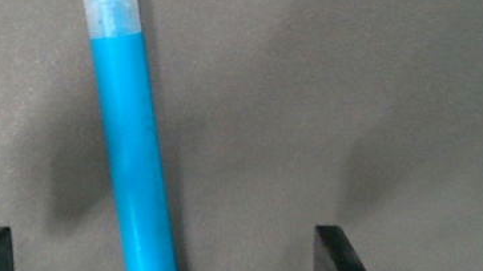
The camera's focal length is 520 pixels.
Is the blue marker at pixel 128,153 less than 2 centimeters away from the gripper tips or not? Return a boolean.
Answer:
False
